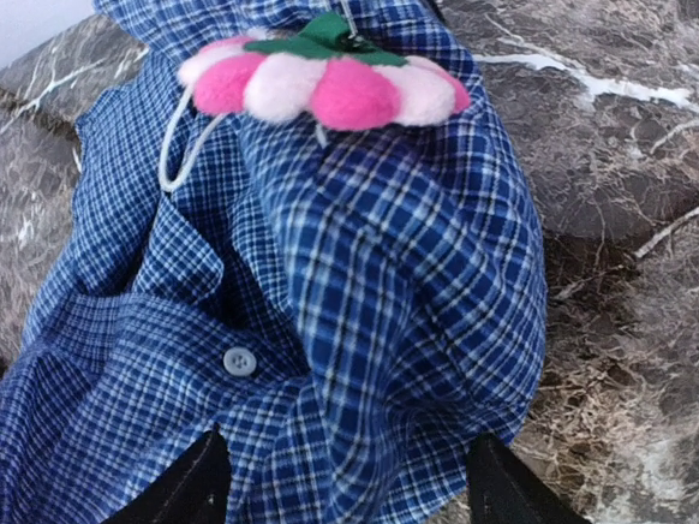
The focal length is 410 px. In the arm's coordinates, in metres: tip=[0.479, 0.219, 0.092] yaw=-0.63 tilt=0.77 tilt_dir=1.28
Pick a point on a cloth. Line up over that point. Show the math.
Cloth: at (369, 262)
Spot straight below the gripper: (351, 455)
Offset right in the image ≈ 0.012 m
Offset up in the image ≈ 0.042 m
Image right, in the arm's axes = (cos(yaw), sin(yaw)) = (cos(-0.63), sin(-0.63)) = (0.808, -0.589)
Image up, in the arm's axes = (-sin(yaw), cos(yaw)) = (0.589, 0.808)
Move = offset right · image right + offset up · image up = 0.012 · (0.808, -0.589) + 0.042 · (0.589, 0.808) = (0.034, 0.027) m
Goal = tip + move = (0.479, 0.219) + (0.034, 0.027) = (0.513, 0.246) m
Distance to move = √(0.034² + 0.027²) = 0.043 m
Lined up to begin with (within 0.02 m)? 0.043 ≥ 0.02, so no
